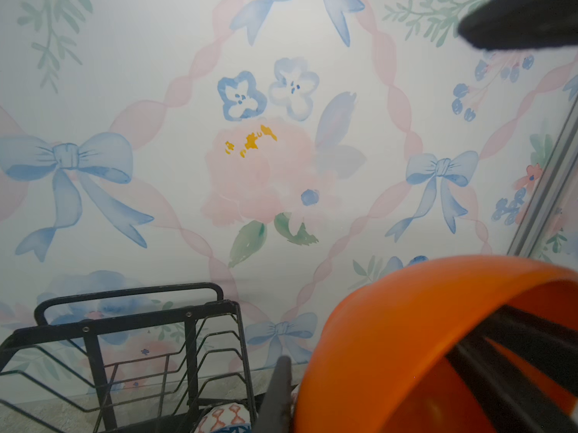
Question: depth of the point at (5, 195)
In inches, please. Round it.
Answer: About 14 inches

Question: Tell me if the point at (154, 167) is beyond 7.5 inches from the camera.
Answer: Yes

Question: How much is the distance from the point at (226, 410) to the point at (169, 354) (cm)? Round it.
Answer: About 20 centimeters

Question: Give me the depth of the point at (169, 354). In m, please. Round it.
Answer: About 0.47 meters

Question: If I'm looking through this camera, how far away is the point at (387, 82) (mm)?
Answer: About 379 millimeters

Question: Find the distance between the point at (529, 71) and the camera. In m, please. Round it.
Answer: About 0.41 meters

